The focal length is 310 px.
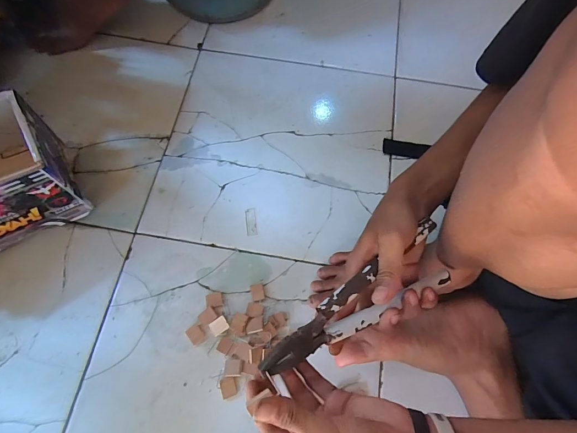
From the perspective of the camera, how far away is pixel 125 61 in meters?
0.621

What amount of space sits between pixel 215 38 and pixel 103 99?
0.845 feet

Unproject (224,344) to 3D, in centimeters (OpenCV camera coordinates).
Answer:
(-8.9, 17.8, 43.9)

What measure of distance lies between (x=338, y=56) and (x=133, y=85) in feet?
1.353

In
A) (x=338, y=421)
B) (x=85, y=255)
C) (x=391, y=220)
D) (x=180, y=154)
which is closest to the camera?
(x=338, y=421)

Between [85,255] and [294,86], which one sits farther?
[294,86]

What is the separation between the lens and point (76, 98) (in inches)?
23.39

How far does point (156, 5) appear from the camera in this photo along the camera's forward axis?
2.218ft

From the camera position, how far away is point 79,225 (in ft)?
1.626

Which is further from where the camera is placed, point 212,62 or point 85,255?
point 212,62

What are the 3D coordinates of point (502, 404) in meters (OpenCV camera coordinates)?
(0.256, 0.224, 0.382)

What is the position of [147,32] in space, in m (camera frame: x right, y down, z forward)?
(-0.296, -0.388, 0.648)

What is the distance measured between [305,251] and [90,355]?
0.339m

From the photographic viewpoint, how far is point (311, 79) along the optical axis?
24.36 inches

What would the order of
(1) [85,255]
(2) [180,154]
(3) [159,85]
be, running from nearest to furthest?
(1) [85,255]
(2) [180,154]
(3) [159,85]

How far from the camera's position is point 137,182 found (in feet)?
1.741

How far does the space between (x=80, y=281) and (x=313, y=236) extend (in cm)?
35.9

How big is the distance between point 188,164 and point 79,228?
0.198 metres

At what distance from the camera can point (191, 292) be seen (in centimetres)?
46.8

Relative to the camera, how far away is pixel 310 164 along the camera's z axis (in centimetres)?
55.1

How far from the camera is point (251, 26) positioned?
661 mm

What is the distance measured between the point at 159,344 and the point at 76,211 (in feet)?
0.778
